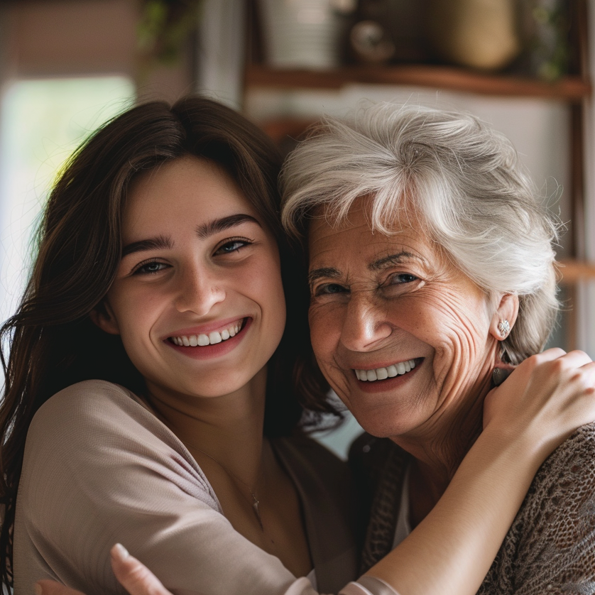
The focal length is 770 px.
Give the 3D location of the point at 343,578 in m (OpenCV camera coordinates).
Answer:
(0.09, 0.56, 1.52)

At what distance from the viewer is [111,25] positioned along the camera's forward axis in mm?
3826

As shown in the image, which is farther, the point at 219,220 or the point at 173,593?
the point at 219,220

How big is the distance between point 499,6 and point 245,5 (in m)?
1.10

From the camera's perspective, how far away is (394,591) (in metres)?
1.00

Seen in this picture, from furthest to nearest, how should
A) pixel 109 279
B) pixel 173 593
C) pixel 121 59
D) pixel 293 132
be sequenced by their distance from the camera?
pixel 121 59, pixel 293 132, pixel 109 279, pixel 173 593

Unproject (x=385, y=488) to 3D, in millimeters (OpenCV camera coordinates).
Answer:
(188, 406, 1616)

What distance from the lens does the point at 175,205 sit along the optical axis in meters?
1.38

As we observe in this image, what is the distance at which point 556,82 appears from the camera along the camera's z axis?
10.3ft

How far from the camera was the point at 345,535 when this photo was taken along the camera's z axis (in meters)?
1.61

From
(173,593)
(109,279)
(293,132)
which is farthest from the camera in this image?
(293,132)

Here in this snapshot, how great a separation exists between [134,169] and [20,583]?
735 mm

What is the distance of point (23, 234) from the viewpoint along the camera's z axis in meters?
3.54

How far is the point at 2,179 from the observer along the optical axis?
3.87 metres

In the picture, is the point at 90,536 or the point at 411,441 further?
the point at 411,441

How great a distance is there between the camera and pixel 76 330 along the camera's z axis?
150 cm

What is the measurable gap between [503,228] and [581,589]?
0.63 metres

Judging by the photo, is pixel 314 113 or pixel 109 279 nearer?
pixel 109 279

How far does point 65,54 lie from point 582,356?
3267 mm

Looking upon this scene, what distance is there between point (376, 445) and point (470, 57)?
1.89 metres

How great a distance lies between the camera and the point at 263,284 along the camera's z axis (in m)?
1.43

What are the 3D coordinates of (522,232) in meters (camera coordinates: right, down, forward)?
(0.41, -0.12, 1.40)

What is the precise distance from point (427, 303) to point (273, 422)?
630 millimetres
